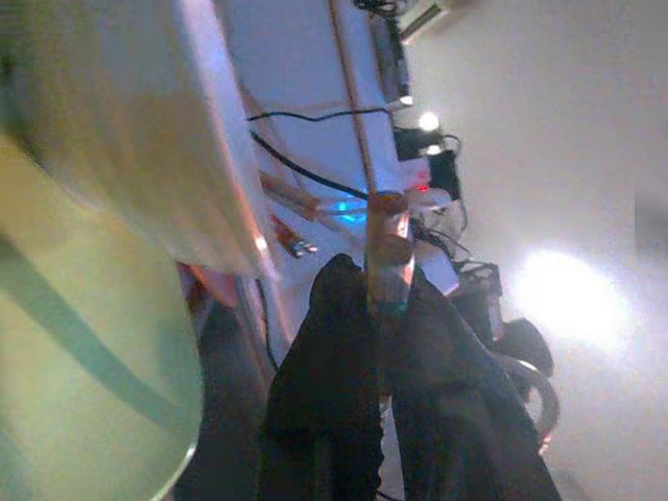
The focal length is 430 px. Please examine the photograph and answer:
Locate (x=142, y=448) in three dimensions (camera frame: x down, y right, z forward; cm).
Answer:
(6.5, -6.5, 14.2)

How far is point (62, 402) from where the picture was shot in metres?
0.115

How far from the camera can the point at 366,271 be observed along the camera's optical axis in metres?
0.071

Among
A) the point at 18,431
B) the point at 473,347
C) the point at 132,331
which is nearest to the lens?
the point at 473,347

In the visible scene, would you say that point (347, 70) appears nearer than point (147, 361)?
No

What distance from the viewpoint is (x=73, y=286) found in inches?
5.39

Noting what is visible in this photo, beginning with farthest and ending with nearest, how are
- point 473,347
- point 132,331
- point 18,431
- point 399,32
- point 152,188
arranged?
point 399,32, point 132,331, point 152,188, point 18,431, point 473,347

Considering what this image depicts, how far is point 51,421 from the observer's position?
0.359 ft

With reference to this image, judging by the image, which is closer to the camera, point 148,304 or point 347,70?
point 148,304

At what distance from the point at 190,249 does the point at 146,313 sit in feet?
0.169

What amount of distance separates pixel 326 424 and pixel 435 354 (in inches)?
0.80

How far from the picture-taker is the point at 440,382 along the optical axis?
6.4cm

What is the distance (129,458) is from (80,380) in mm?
31

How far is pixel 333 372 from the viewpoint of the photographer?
65 mm

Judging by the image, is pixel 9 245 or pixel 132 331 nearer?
pixel 9 245

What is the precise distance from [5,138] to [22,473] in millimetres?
92

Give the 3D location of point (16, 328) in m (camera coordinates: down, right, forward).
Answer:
(0.018, -0.081, 0.107)

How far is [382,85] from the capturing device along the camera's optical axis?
51.2 centimetres

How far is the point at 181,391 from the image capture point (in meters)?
0.180

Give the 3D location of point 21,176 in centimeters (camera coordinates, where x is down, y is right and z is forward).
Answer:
(-2.4, -9.4, 12.6)

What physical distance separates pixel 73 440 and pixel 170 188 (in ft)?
0.244

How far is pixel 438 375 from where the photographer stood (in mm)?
65
